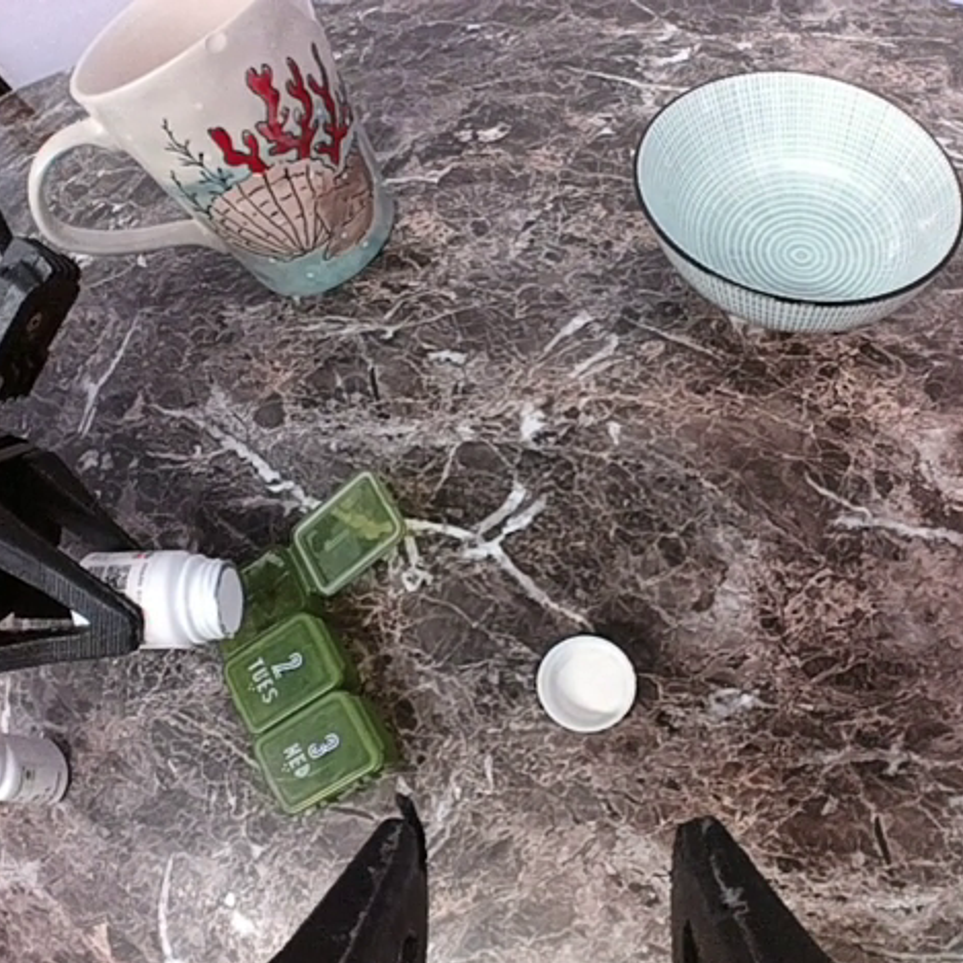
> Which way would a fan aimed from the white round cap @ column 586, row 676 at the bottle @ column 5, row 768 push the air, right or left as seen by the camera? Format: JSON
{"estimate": "left"}
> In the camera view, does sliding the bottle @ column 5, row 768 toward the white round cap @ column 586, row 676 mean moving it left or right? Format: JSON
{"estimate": "right"}
